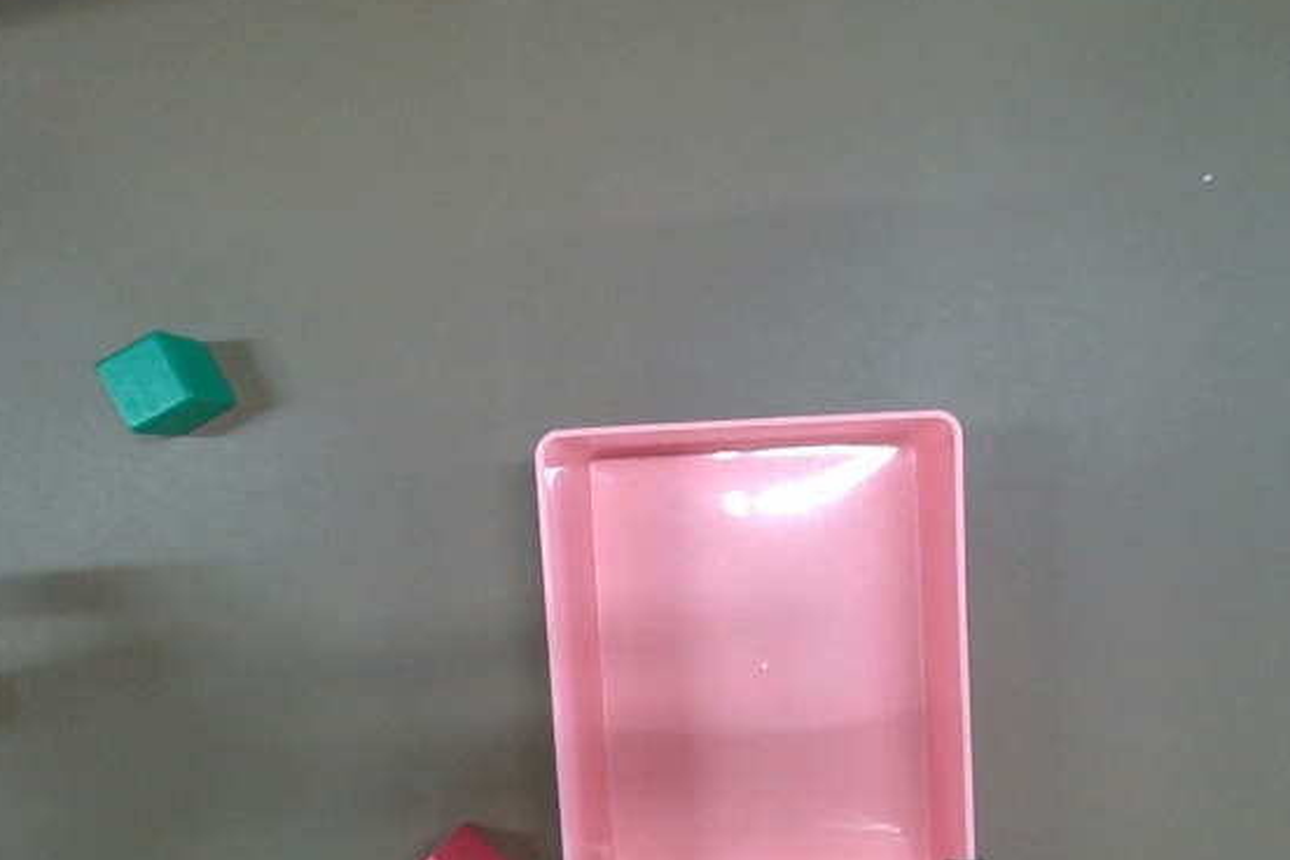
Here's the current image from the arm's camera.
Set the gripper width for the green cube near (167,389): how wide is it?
6.5cm
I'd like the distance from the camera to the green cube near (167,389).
56.8cm
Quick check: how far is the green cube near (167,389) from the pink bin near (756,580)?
39.5cm
